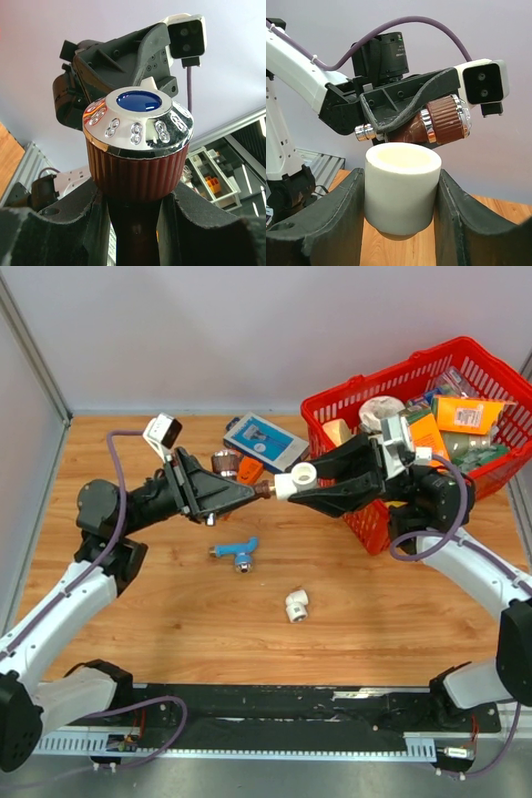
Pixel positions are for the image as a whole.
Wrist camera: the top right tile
### need width of the white cylinder near (402, 186)
Reply in plain English.
1.2 in or so.

### Please estimate the real-world length of the white cylinder near (402, 186), taking its longest visible dimension. Reply in plain English.
It comes to about 1.7 in.

### Please tell me the depth of the white cylinder near (402, 186) as seen from the camera. Reply in plain English.
The white cylinder near (402, 186) sits about 4.1 in away.

### Estimate the true distance between the white cylinder near (402, 186) and the brown faucet near (430, 126). Reply in plain English.
4.3 in or so.

